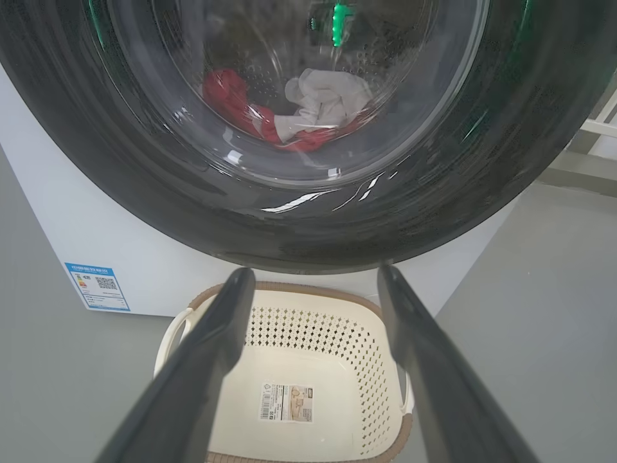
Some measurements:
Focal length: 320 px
The estimated distance from the drum seen at (265, 65) to the basket seen at (355, 334) is 40.4 cm.
The range from the camera to the basket seen at (355, 334) is 49.8 cm.
The drum seen at (265, 65) has a depth from the camera of 37.4 cm.
The clothes seen at (321, 99) and the spot at pixel (87, 173) differ in depth, and the closer of them is the spot at pixel (87, 173).
From the spot at pixel (87, 173) to the clothes seen at (321, 99) it is 27.7 cm.
The camera sees the spot at pixel (476, 211) at a depth of 31.7 cm.
From the lens, the spot at pixel (553, 346) is about 60.6 cm away.
The distance from the camera to the spot at pixel (356, 117) minus the distance to the spot at pixel (168, 143) comes out to 8.3 cm.
